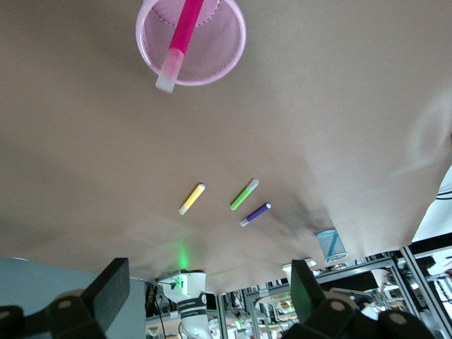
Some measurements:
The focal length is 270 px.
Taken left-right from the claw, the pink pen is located 1.2 inches left.
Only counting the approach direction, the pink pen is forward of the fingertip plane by 3.4 inches.
